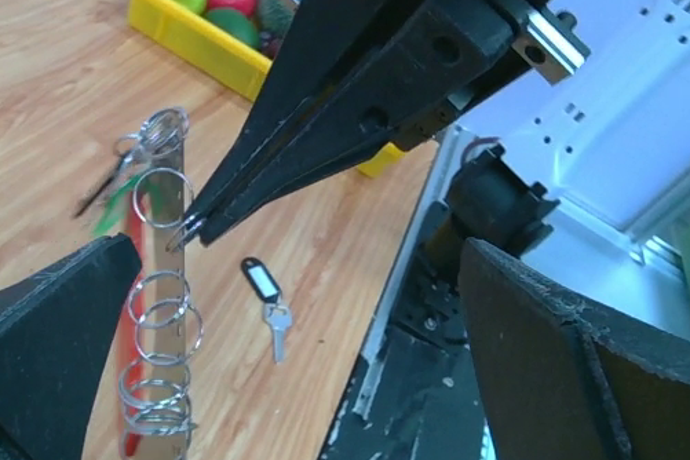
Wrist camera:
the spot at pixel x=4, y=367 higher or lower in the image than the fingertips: Lower
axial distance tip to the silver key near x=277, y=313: 5.6 inches
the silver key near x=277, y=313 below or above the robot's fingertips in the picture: Below
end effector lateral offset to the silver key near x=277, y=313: Left 0.5 inches
